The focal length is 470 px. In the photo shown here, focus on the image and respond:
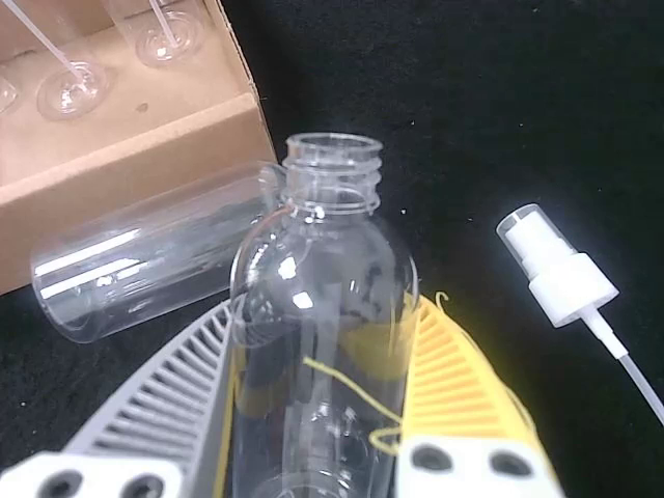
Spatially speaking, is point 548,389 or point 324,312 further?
point 548,389

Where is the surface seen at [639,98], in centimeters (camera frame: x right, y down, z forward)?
(14.6, -6.6, 21.5)

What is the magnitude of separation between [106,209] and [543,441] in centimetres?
16.5

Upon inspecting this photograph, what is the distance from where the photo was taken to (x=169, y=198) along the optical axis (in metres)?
0.160

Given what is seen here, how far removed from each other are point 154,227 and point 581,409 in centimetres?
15.7

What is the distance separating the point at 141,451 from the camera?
3.17 inches

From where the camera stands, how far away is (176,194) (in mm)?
159

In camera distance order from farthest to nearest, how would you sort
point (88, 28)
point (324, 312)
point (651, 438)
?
point (88, 28) > point (651, 438) > point (324, 312)

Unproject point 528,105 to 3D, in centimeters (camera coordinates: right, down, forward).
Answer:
(9.8, -6.4, 22.2)

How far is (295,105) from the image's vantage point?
0.244 meters

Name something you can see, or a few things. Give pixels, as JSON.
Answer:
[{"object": "open-necked clear bottle", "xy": [323, 342]}]

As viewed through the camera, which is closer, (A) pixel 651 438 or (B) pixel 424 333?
(B) pixel 424 333

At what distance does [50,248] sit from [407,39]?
0.656 ft

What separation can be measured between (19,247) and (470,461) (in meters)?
0.159

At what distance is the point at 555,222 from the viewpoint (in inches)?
7.61

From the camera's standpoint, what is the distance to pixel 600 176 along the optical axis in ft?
0.655

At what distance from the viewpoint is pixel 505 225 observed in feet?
0.619

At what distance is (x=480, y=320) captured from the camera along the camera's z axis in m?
0.179
